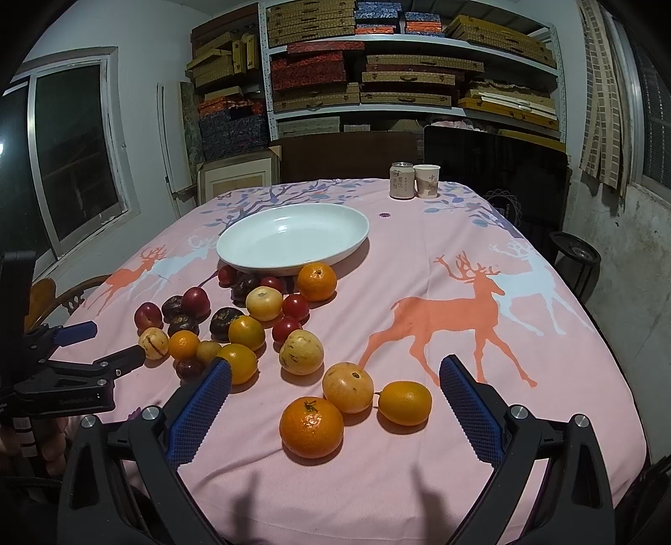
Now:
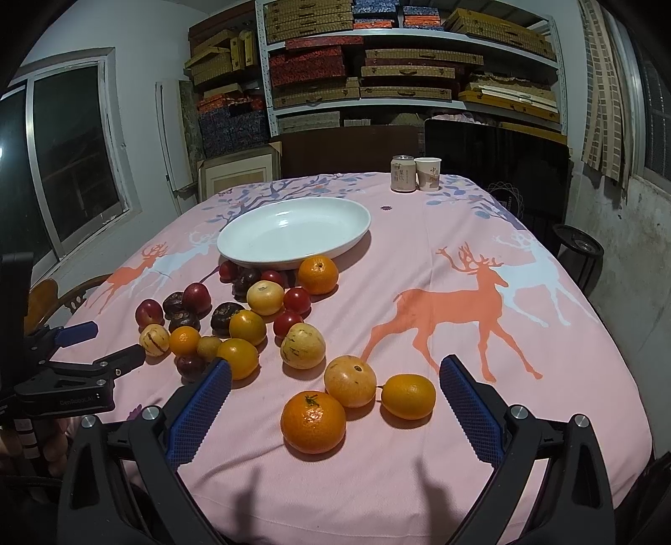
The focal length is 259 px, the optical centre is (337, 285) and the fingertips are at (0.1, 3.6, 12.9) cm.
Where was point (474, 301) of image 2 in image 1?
[471, 309]
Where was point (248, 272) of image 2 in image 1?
[247, 277]
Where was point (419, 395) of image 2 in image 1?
[415, 402]
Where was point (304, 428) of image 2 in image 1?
[303, 433]
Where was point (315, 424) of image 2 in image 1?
[314, 429]
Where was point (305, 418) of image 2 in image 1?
[304, 424]
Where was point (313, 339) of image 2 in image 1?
[311, 346]
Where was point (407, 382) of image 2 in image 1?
[404, 389]
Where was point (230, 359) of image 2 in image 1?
[229, 361]
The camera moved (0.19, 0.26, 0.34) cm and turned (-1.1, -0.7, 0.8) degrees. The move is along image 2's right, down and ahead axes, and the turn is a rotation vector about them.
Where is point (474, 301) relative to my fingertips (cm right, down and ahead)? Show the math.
Same point in image 1: (471, 309)
Lens distortion: too large to triangulate
Depth ≈ 27.0 cm
Right of the camera ≈ 16.0 cm
Down from the camera ≈ 1.8 cm
From the fingertips = (right, down, depth) − fingertips = (16.0, 1.8, 27.0) − (0.1, 3.6, 12.9) = (15.9, -1.8, 14.1) cm
Between the fingers? no
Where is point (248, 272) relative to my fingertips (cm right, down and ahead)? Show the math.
Same point in image 1: (247, 277)
Lens distortion: small
Corrected for the turn = (247, 277) rotated by (1.1, 0.7, -0.8) degrees = (250, 273)
Parallax in x = 250 − 248 = 2 px, too small to triangulate
Depth ≈ 31.3 cm
Right of the camera ≈ -11.3 cm
Down from the camera ≈ -1.7 cm
From the fingertips = (right, down, depth) − fingertips = (-11.3, -1.7, 31.3) − (0.1, 3.6, 12.9) = (-11.4, -5.3, 18.4) cm
Between the fingers? no
